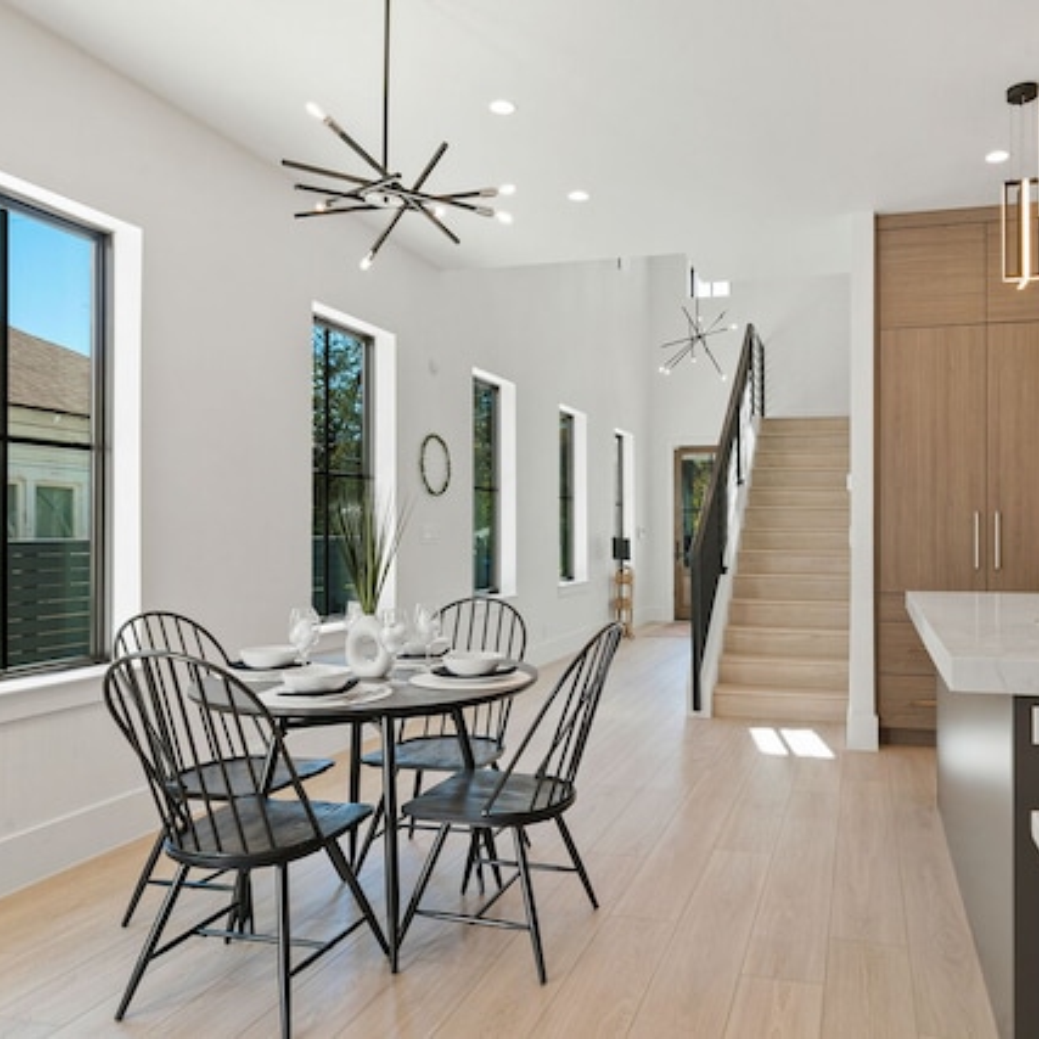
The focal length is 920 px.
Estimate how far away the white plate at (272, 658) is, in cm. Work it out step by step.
Opposite edges: (239, 660), (299, 655)
Real span ≈ 19.6 cm
Span in pixels = √((299 − 239)² + (660 − 655)²) = 60 px
Depth = focal length × real span / span in pixels = 920 × 19.6 / 60 = 300.5 cm
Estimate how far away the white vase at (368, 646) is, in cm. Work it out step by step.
Opposite edges: (368, 615), (368, 679)
Real span ≈ 19.9 cm
Span in pixels = 679 − 615 = 64 px
Depth = focal length × real span / span in pixels = 920 × 19.9 / 64 = 286.1 cm
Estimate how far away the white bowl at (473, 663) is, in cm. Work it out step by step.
Opposite edges: (441, 667), (502, 666)
Real span ≈ 18.9 cm
Span in pixels = √((502 − 441)² + (667 − 666)²) = 61 px
Depth = focal length × real span / span in pixels = 920 × 18.9 / 61 = 285.0 cm
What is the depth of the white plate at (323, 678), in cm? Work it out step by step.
Opposite edges: (282, 681), (356, 678)
Real span ≈ 21.2 cm
Span in pixels = √((356 − 282)² + (681 − 678)²) = 74 px
Depth = focal length × real span / span in pixels = 920 × 21.2 / 74 = 263.6 cm
